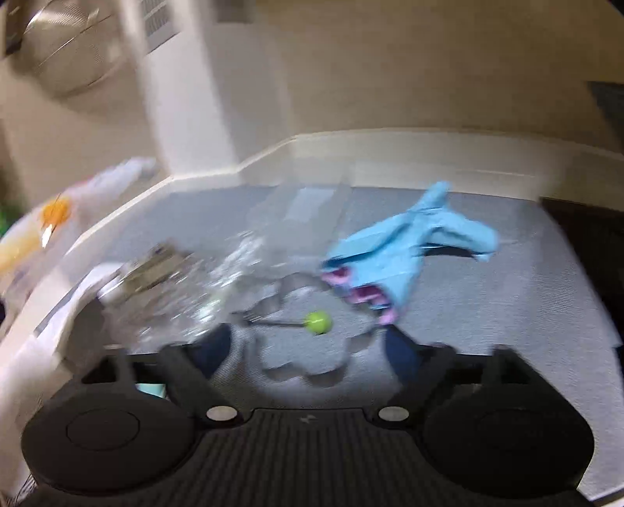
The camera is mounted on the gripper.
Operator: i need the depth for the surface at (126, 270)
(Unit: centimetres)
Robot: 23.8 centimetres from the camera.
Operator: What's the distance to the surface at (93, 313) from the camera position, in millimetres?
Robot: Somewhere near 214 millimetres.
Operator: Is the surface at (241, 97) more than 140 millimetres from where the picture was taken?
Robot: yes
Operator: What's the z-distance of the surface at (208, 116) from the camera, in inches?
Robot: It's about 13.0 inches away.
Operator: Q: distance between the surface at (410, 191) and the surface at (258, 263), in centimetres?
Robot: It comes to 16.9 centimetres.
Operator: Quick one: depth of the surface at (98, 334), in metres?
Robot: It's about 0.199 metres away.
